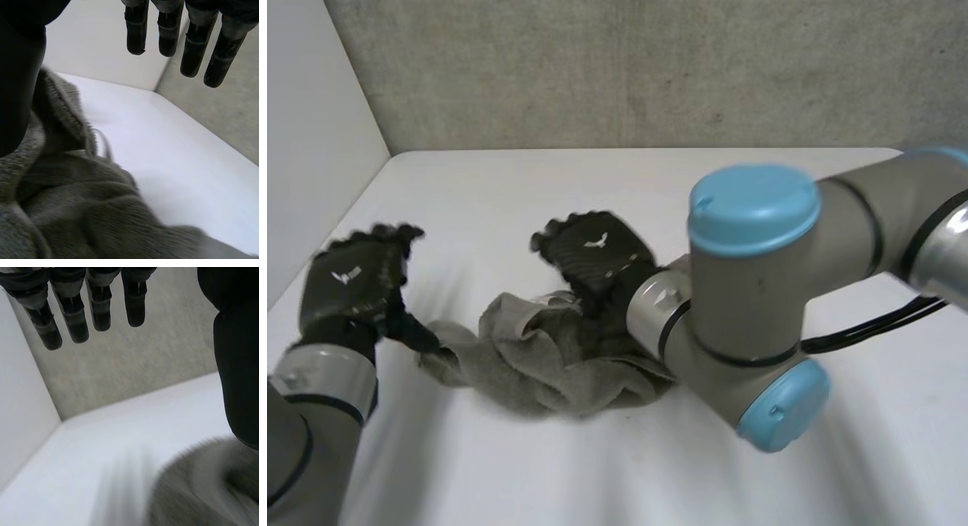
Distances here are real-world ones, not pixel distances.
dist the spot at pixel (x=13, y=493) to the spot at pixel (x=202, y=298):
0.74 metres
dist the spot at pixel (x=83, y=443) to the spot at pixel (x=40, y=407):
0.24 metres
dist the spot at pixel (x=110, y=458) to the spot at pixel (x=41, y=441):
0.29 metres
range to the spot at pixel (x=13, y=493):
0.40 metres
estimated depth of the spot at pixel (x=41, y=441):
0.61 metres
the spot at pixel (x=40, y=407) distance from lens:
0.68 metres
